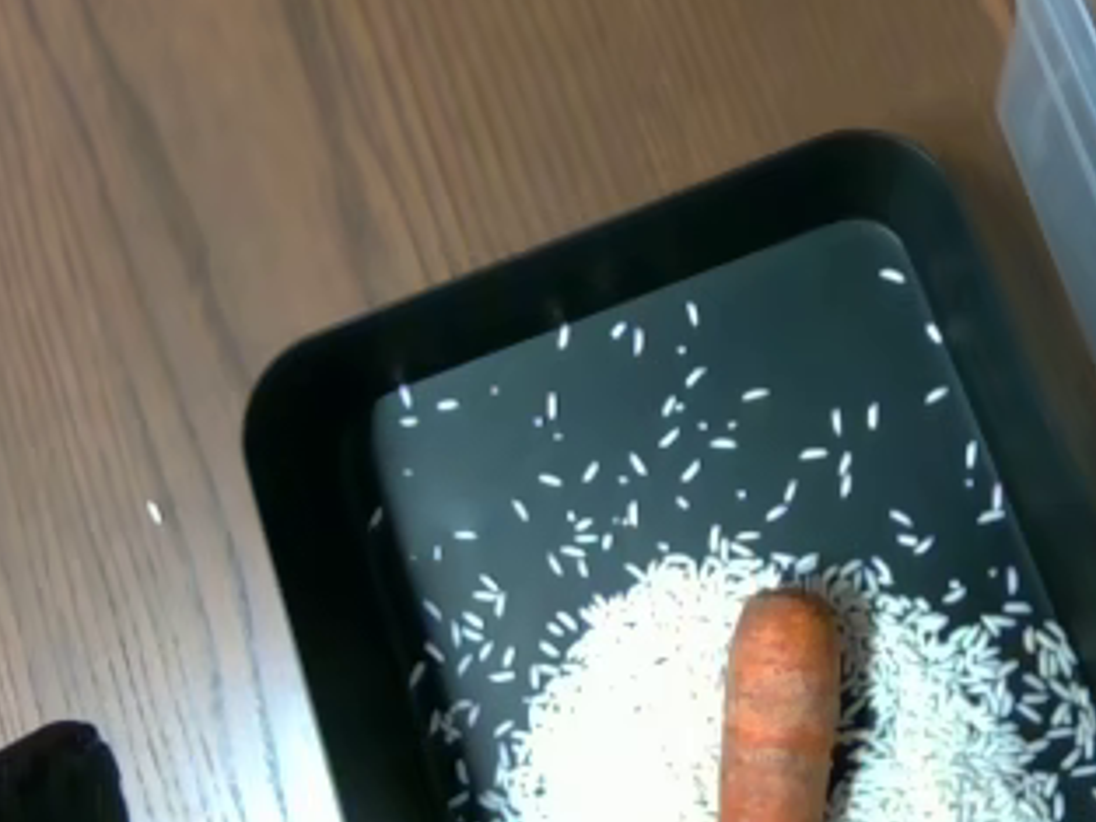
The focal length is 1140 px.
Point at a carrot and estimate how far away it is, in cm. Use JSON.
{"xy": [782, 697], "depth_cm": 26.6}
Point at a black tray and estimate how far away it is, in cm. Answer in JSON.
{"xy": [383, 470], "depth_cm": 31.9}
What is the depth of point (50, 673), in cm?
33.1
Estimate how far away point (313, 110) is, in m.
0.344
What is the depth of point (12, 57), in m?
0.365
